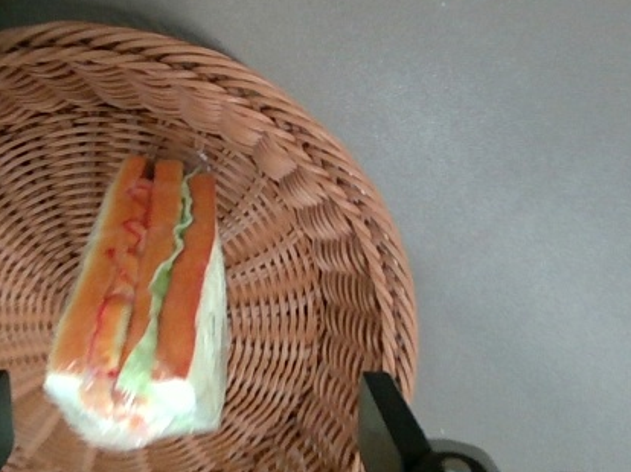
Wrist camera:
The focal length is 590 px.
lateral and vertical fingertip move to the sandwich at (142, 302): Left: 0.019 metres, then up: 0.009 metres.
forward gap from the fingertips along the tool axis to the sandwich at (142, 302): 0.039 metres.
